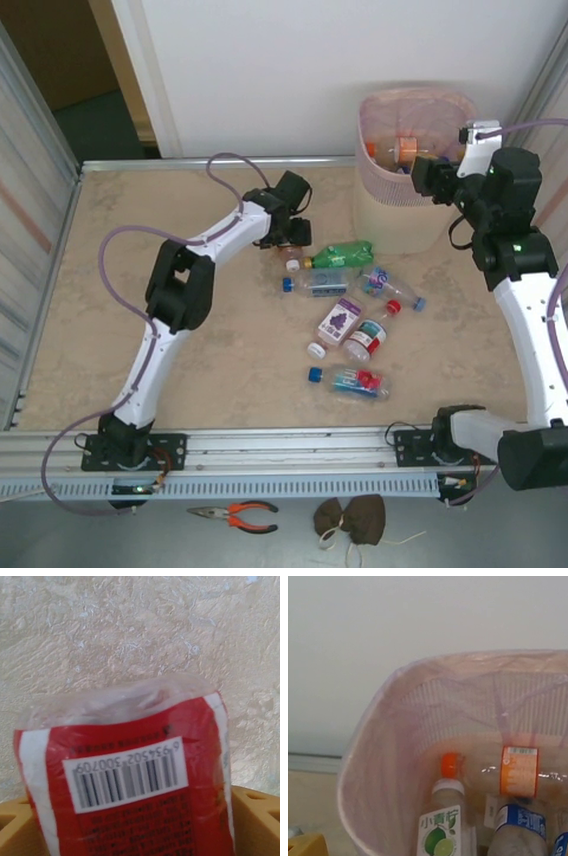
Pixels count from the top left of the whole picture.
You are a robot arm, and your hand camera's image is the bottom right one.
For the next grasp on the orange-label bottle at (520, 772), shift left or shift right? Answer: right
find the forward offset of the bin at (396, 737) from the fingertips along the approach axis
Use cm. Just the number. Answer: 22.9
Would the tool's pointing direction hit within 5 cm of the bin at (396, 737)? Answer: no
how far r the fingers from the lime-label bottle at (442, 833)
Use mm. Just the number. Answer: 285
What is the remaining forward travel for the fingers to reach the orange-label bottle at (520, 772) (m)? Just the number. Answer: 0.249
